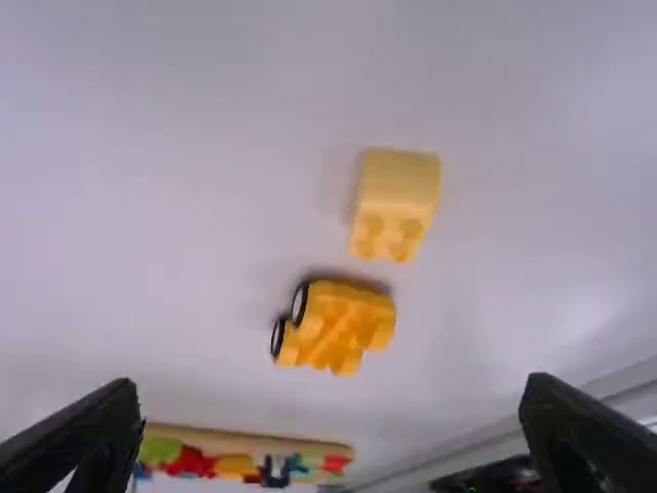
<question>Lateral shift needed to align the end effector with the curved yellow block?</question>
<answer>0.027 m to the right</answer>
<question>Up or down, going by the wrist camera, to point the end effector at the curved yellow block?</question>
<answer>up</answer>
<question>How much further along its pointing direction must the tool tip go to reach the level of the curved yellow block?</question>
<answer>0.093 m</answer>
